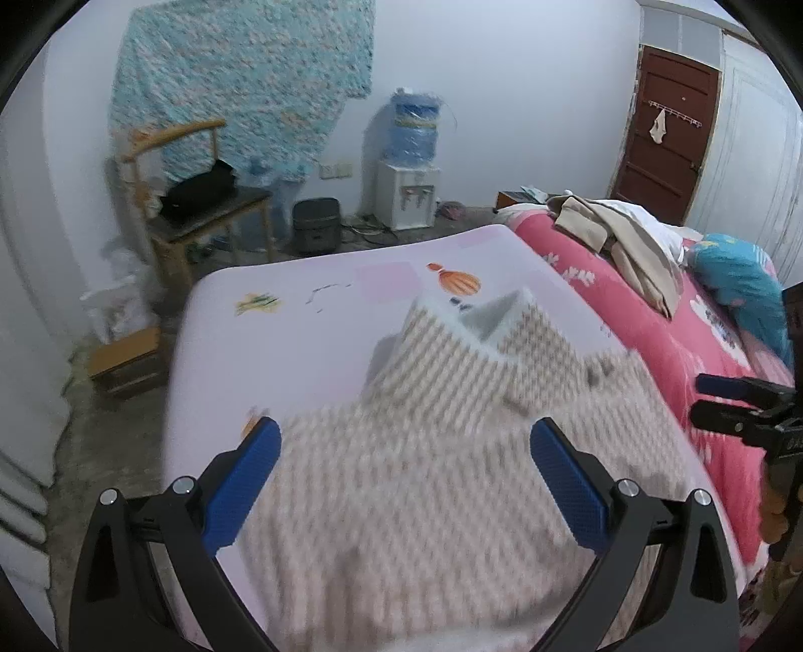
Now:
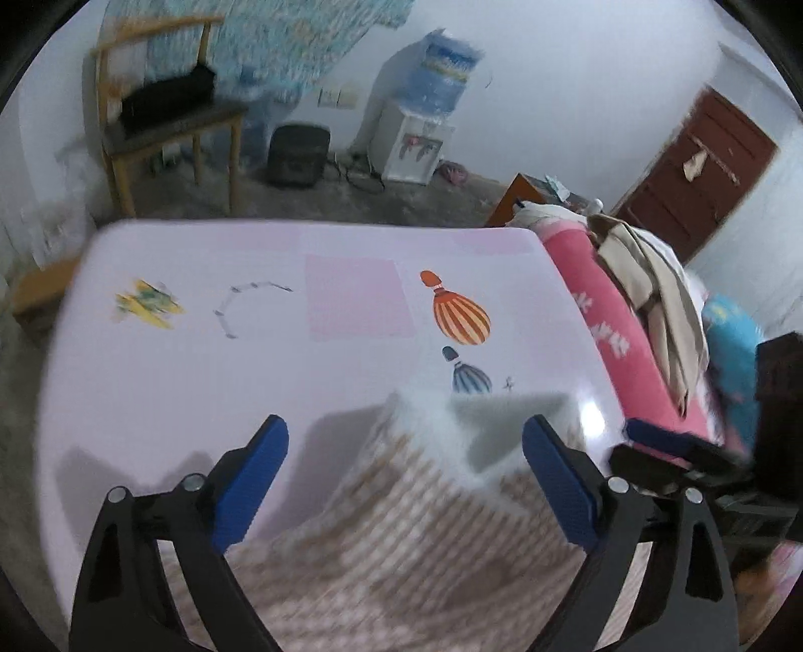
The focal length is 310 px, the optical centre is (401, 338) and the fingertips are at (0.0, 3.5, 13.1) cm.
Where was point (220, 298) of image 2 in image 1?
[307, 295]
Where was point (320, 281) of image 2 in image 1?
[365, 279]
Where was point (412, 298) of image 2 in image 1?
[425, 278]
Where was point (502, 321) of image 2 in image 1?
[488, 280]
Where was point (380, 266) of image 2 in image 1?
[400, 265]
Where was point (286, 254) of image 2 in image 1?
[340, 269]
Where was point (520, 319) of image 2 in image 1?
[501, 277]
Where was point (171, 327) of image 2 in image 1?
[279, 312]
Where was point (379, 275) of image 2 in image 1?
[401, 270]
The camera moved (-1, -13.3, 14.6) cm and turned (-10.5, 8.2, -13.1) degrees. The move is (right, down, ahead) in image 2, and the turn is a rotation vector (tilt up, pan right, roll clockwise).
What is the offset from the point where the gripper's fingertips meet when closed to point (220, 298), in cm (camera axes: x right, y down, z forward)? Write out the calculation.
Match in image 1: (307, 295)
Lens distortion: large, but it mostly cancels out here
Corrected for the turn = (307, 295) rotated by (10.5, -8.2, 13.1) degrees = (271, 203)
Shift in y = 203 − 298 = -95 px
Pixels from centre = 203 − 338 = -135 px
Depth = (focal length × move down − pixels from centre × move ahead) / shift = (310 × (-13.3) − (-135) × 14.6) / (-95) = (-4123 − (-1971)) / (-95) = -2152 / (-95) = 22.7 cm
Right of the camera ≈ -15.3 cm
Down from the camera ≈ -3.3 cm
From the fingertips = (right, down, depth) − fingertips = (-15.3, -3.3, 22.7) − (0.0, 3.5, 13.1) = (-15.3, -6.8, 9.6) cm
Between the fingers? no
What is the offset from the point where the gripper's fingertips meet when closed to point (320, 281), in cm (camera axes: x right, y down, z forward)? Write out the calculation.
Match in image 1: (365, 279)
Lens distortion: small
Corrected for the turn = (365, 279) rotated by (10.5, -8.2, 13.1) degrees = (338, 203)
Shift in y = 203 − 281 = -78 px
Pixels from centre = 203 − 338 = -135 px
Depth = (focal length × move down − pixels from centre × move ahead) / shift = (310 × (-13.3) − (-135) × 14.6) / (-78) = (-4123 − (-1971)) / (-78) = -2152 / (-78) = 27.6 cm
Right of the camera ≈ -7.5 cm
Down from the camera ≈ -5.3 cm
From the fingertips = (right, down, depth) − fingertips = (-7.5, -5.3, 27.6) − (0.0, 3.5, 13.1) = (-7.5, -8.8, 14.5) cm
Between the fingers? no
